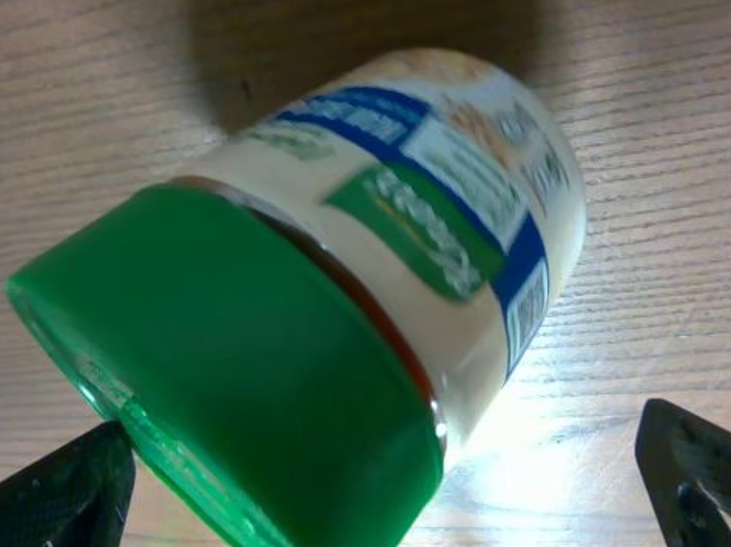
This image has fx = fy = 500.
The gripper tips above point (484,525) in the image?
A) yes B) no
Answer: A)
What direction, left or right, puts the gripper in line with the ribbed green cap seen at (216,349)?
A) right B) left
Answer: B)
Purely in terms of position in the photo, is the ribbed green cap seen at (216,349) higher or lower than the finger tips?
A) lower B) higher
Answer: B)
